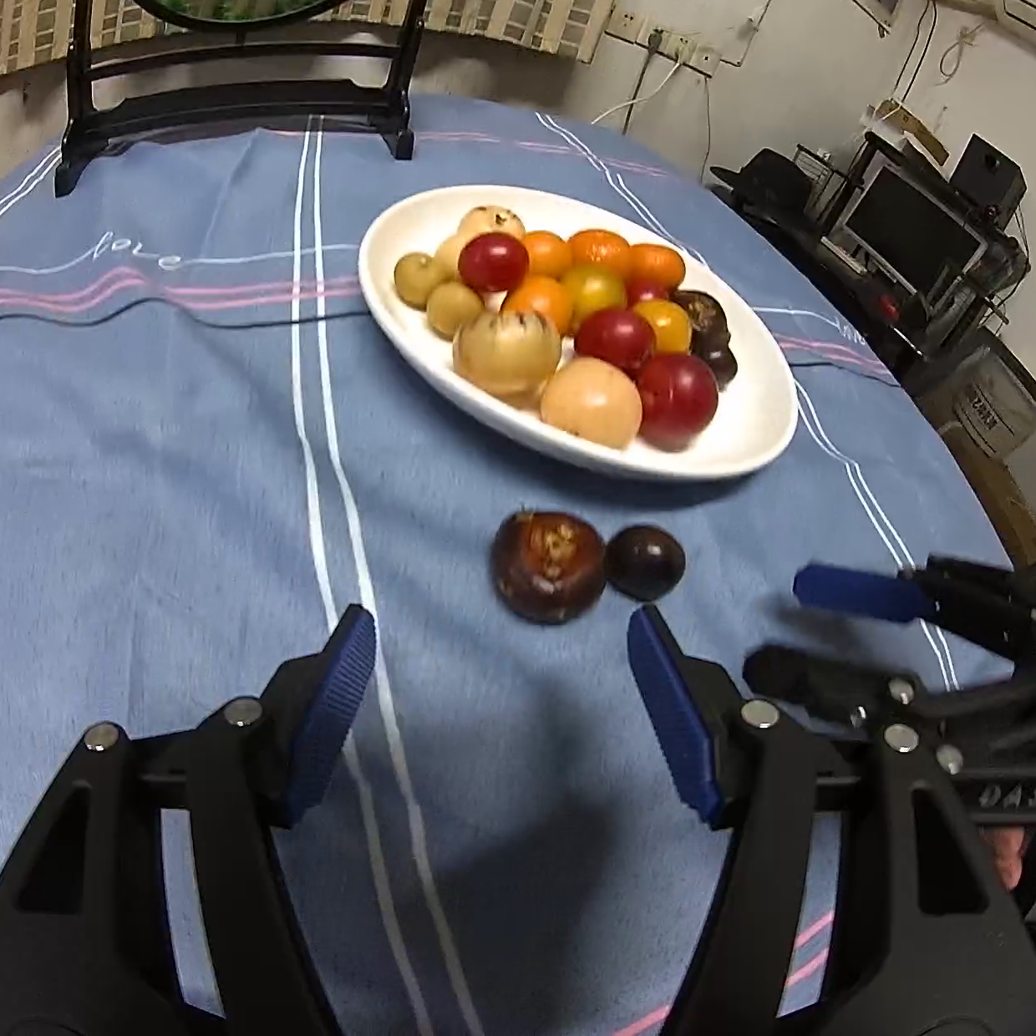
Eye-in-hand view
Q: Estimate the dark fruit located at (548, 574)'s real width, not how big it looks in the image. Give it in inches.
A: 1.5
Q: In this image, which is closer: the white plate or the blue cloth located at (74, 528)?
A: blue cloth
